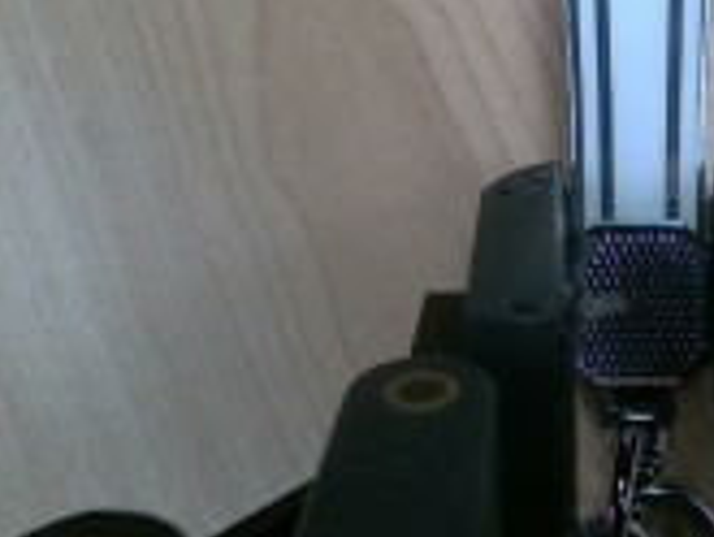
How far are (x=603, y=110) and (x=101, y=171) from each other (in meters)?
0.064

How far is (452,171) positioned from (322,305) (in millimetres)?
22

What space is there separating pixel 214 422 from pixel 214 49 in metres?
0.045

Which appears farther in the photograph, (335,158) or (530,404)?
(335,158)

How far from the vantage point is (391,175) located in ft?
0.375

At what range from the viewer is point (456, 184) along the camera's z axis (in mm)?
113

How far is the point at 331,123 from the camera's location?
0.381 ft

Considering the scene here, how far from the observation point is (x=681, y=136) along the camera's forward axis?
86mm

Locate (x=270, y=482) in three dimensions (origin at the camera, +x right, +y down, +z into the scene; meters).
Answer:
(-0.009, 0.025, 0.117)

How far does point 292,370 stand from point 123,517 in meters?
0.050

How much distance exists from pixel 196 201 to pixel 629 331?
0.184ft

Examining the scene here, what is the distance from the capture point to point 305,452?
116 mm

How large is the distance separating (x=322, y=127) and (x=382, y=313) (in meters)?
0.024

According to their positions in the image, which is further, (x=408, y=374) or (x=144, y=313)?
(x=144, y=313)

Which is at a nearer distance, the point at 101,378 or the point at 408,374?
the point at 408,374

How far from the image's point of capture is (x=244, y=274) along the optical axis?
0.118 m

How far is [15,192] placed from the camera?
0.408 feet

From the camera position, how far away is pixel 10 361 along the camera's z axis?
12.4cm

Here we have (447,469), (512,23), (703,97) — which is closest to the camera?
(447,469)

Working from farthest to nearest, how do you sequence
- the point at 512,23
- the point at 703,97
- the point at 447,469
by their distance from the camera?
1. the point at 512,23
2. the point at 703,97
3. the point at 447,469

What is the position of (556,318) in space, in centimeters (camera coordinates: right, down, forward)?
(1.6, 0.4, 7.3)

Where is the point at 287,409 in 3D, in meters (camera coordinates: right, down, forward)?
(-0.007, 0.016, 0.117)

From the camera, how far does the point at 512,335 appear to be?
0.243 ft
